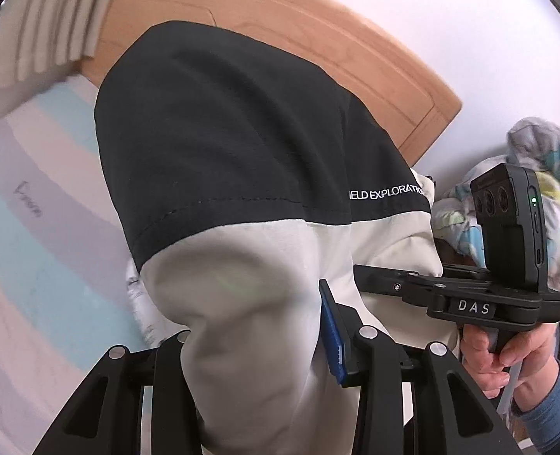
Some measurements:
Operator: Looking at this photo, what's the depth of the spot at pixel <352, 37>? (in centimeters) Tell me briefly.
Robot: The depth of the spot at pixel <352, 37> is 49.2 cm.
Operator: Estimate how far from the lens the spot at pixel <206, 339> is. (in centimeters) Answer in a sentence.
Robot: The camera sees the spot at pixel <206, 339> at a depth of 7.5 cm.
Operator: Less than 2.8 cm from the camera: is that where the spot at pixel <425, 402> is? Yes or no?
Robot: no
Operator: Compared with the spot at pixel <330, 54>, is the spot at pixel <365, 337> closer to the camera? Yes or no?
Robot: yes
Operator: What distance is the spot at pixel <218, 248> from the camera at? (in centimeters) Answer in a sentence.
Robot: The range from the camera to the spot at pixel <218, 248> is 7.7 cm.
Operator: How far is it from the spot at pixel <218, 248> over to the spot at pixel <206, 339>? (in centimeters) Answer in a sentence.
Robot: The Euclidean distance from the spot at pixel <218, 248> to the spot at pixel <206, 339> measures 3.3 cm.
